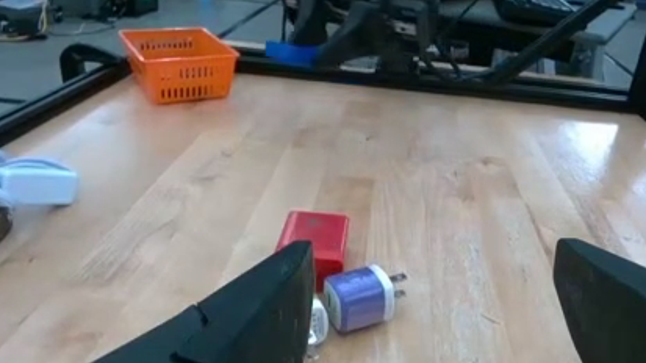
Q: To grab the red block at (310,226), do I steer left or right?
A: left
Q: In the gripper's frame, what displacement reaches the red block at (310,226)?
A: left: 62 mm / down: 100 mm / forward: 216 mm
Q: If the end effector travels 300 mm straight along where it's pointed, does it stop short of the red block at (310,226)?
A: no
